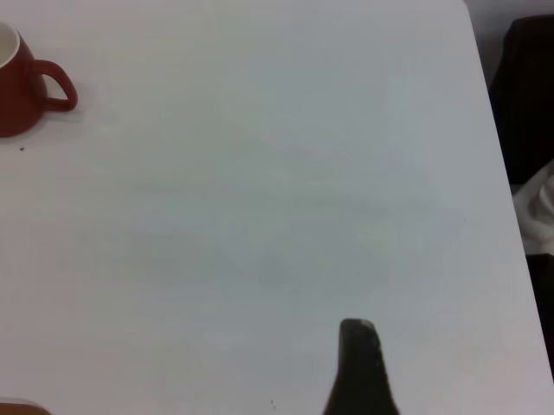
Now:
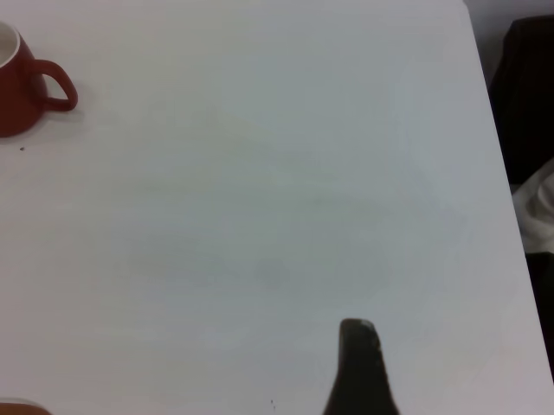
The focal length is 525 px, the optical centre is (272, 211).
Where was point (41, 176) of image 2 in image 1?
[41, 176]
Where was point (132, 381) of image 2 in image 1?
[132, 381]
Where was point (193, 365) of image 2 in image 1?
[192, 365]
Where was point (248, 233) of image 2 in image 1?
[247, 233]
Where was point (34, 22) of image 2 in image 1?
[34, 22]
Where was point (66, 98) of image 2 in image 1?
[66, 98]
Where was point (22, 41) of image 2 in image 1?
[21, 42]
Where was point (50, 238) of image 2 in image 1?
[50, 238]
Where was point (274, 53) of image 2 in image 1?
[274, 53]
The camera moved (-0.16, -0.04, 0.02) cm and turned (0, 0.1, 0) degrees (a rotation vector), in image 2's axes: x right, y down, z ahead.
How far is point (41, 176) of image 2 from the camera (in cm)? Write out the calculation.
In image 1: (41, 176)
Lens distortion: small
Without the rotation = (41, 176) rotated by (0, -0.1, 0) degrees = (40, 176)
Parallax in x = 40 - 41 = -1 px, too small to triangulate
Estimated depth ≈ 54.2 cm
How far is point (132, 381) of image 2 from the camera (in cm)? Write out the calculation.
In image 1: (132, 381)
Lens distortion: small
Without the rotation = (132, 381) rotated by (0, -0.1, 0) degrees = (131, 381)
Parallax in x = 131 - 132 = -1 px, too small to triangulate
Estimated depth ≈ 45.0 cm
